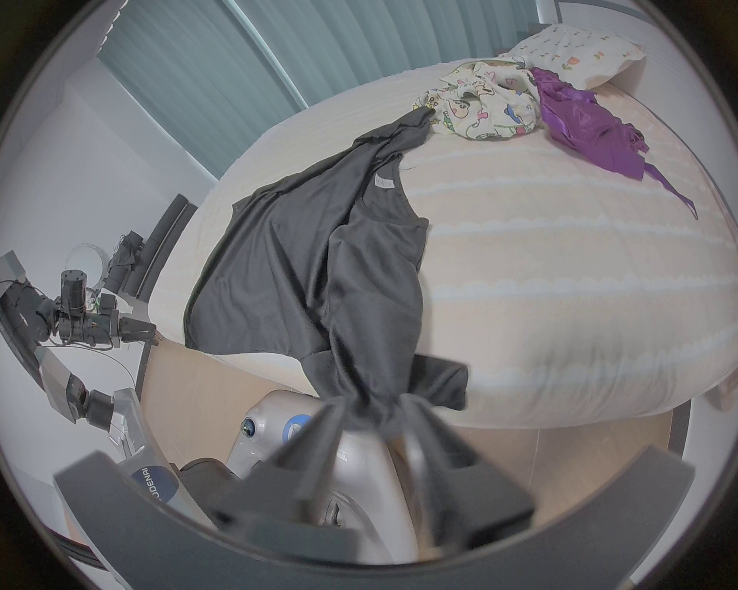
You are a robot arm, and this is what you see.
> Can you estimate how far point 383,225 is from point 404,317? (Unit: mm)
126mm.
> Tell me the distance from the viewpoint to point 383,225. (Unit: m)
0.230m.
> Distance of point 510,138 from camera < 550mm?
Yes.
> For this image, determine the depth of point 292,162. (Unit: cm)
48.8cm.
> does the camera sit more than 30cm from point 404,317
No.
